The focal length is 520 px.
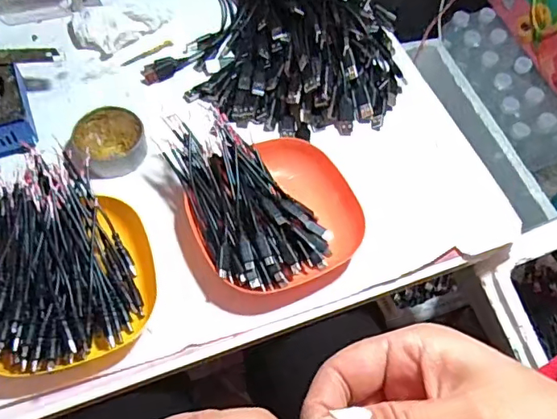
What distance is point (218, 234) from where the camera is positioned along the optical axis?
429 mm

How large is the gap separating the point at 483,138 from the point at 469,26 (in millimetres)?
264

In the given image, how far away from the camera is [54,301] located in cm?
38.9

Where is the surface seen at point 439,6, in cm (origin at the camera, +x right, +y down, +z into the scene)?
(29.7, -37.3, 96.3)

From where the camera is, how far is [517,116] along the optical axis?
940 millimetres

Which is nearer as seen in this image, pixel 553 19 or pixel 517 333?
pixel 517 333

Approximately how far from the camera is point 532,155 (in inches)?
39.50

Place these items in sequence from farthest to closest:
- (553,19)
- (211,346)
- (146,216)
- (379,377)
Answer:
1. (553,19)
2. (146,216)
3. (211,346)
4. (379,377)

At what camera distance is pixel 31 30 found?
58.6cm

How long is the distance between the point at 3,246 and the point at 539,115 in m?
0.905

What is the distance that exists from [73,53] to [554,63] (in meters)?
0.813

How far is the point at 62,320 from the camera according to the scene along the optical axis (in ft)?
1.259

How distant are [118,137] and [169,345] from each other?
0.207 m

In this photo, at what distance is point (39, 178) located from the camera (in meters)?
0.432

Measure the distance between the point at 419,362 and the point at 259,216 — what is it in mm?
234

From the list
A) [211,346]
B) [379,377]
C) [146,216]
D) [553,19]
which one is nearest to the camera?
[379,377]

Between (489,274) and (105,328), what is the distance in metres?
0.347

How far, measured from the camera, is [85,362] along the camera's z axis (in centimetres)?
38.6

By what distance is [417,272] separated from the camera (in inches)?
17.71

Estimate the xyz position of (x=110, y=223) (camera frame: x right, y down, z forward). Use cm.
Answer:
(-14.1, 1.2, 43.9)

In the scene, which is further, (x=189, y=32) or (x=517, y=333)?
(x=189, y=32)

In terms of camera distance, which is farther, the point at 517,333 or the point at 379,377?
the point at 517,333

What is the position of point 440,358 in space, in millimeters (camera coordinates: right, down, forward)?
(69, 63, 222)
